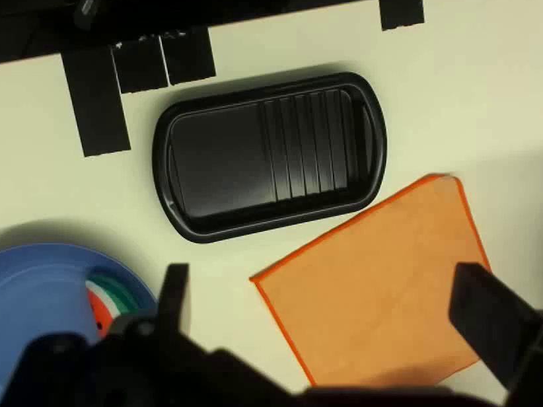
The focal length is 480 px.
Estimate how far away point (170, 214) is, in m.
0.520
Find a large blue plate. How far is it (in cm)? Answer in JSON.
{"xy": [15, 300], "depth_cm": 54.1}
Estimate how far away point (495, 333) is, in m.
0.133
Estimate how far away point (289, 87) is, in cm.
51.0
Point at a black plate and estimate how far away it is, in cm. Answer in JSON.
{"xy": [271, 151], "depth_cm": 54.2}
